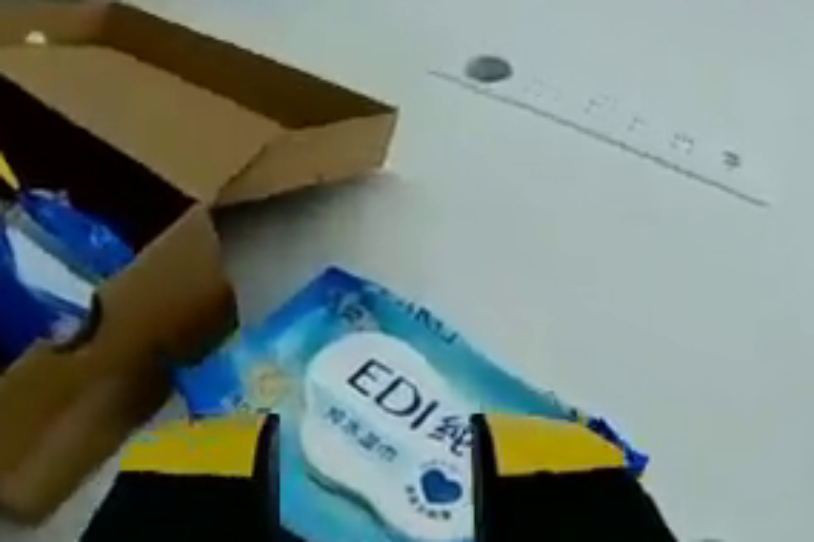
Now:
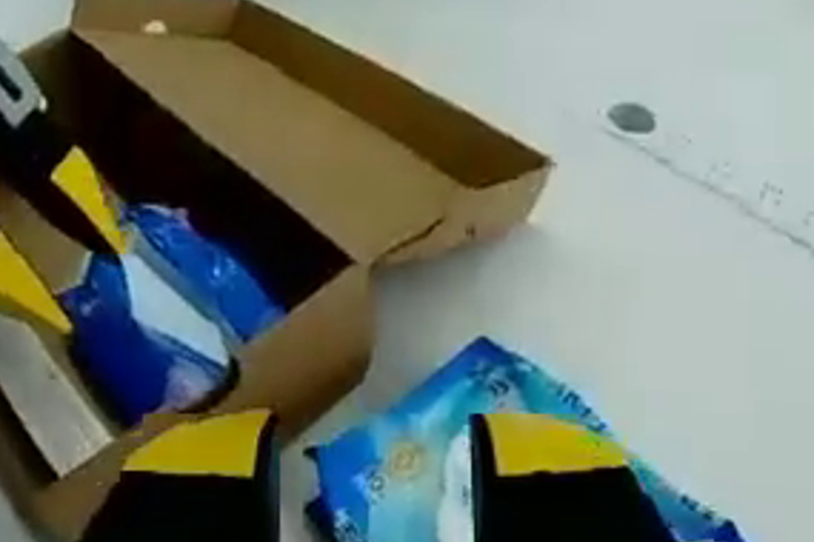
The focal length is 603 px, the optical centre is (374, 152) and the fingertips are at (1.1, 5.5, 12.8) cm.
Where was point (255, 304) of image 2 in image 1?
[127, 262]
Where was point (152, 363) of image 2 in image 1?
[37, 319]
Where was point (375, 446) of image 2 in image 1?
[237, 371]
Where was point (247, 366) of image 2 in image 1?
[107, 299]
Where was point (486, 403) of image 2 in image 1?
[343, 330]
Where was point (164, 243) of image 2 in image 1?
[47, 221]
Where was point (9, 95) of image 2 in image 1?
out of view
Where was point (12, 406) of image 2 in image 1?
out of view
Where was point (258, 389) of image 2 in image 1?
[121, 321]
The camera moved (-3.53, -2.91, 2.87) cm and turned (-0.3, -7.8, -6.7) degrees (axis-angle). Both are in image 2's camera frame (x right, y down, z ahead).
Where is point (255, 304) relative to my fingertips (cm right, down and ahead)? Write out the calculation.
Same point in image 1: (127, 262)
Lens distortion: noticeable, but triangulation still works here
With the camera's turn undone = (127, 262) rotated by (0.3, 7.8, 6.7) degrees = (208, 230)
Parallax in y = 230 − 304 = -74 px
Pixels from centre = 230 − 152 = 78 px
Depth = (focal length × move down − pixels from centre × move ahead) ÷ parallax = (603 × (-2.91) − 78 × 2.87) ÷ (-74) = (-1754.73 − 223.86) ÷ (-74) = -1978.59 ÷ (-74) = 26.7 cm
Right of the camera ≈ -5.4 cm
Down from the camera ≈ 7.0 cm
Offset = (right, down, depth) − fingertips = (-5.4, 7.0, 26.7) − (1.1, 5.5, 12.8) = (-6.5, 1.5, 13.9) cm
Would the fingertips close on that exact spot? no
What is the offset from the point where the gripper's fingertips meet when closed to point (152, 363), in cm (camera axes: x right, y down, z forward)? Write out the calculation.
Same point in image 1: (37, 319)
Lens distortion: noticeable, but triangulation still works here
With the camera's turn undone = (37, 319) rotated by (0.3, 7.8, 6.7) degrees = (122, 272)
Parallax in y = 272 − 363 = -91 px
Pixels from centre = 272 − 152 = 120 px
Depth = (focal length × move down − pixels from centre × move ahead) ÷ parallax = (603 × (-2.91) − 120 × 2.87) ÷ (-91) = (-1754.73 − 344.4) ÷ (-91) = -2099.13 ÷ (-91) = 23.1 cm
Right of the camera ≈ -9.3 cm
Down from the camera ≈ 8.9 cm
Offset = (right, down, depth) − fingertips = (-9.3, 8.9, 23.1) − (1.1, 5.5, 12.8) = (-10.4, 3.4, 10.3) cm
Would the fingertips close on that exact spot? no
